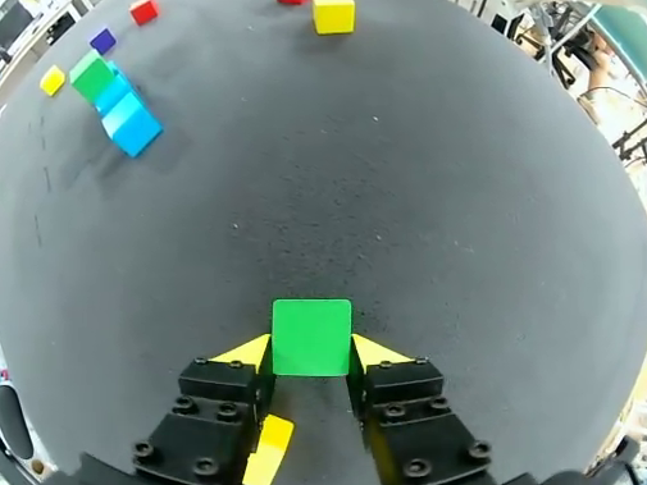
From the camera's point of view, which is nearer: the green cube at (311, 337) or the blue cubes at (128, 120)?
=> The green cube.
